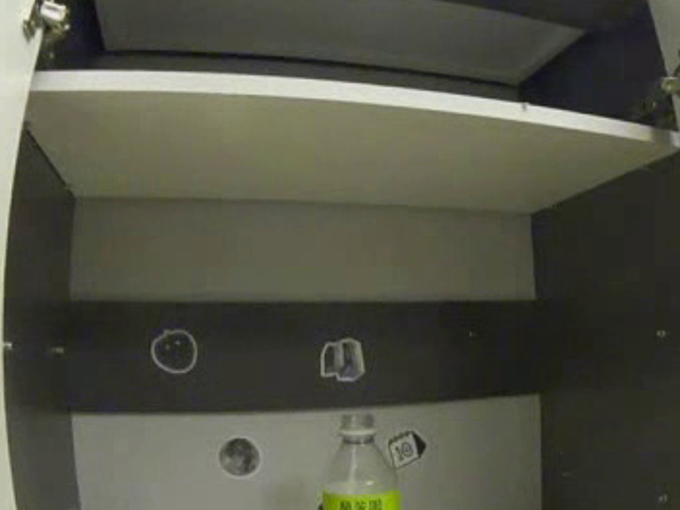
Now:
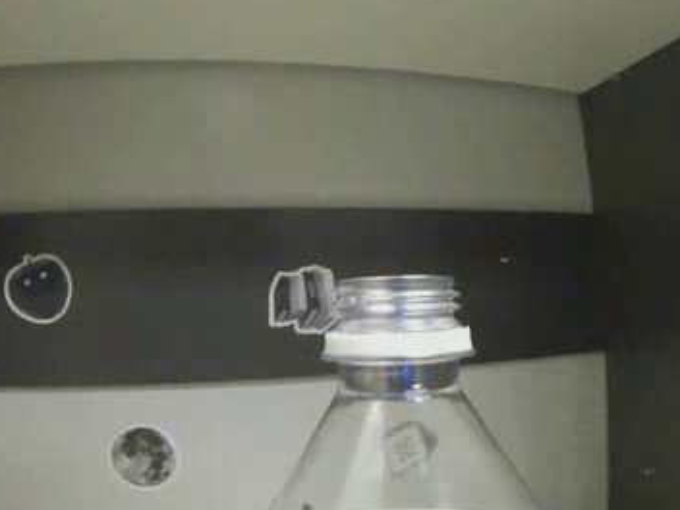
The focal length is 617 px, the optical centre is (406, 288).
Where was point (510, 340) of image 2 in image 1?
[474, 387]
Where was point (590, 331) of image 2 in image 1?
[528, 381]
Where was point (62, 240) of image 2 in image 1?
[188, 320]
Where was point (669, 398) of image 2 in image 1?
[576, 426]
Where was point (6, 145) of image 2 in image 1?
[145, 255]
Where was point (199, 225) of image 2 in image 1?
[277, 312]
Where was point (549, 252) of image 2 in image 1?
[502, 327]
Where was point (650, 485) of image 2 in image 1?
[566, 484]
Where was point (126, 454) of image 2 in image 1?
[228, 455]
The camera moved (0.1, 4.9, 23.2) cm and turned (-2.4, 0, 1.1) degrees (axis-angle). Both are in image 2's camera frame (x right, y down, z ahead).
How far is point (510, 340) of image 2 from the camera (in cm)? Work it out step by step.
Match in image 1: (474, 387)
Lens distortion: too large to triangulate
Depth ≈ 42.8 cm
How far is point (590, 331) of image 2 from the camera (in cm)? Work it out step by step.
Match in image 1: (528, 381)
Lens distortion: too large to triangulate
Depth ≈ 45.5 cm
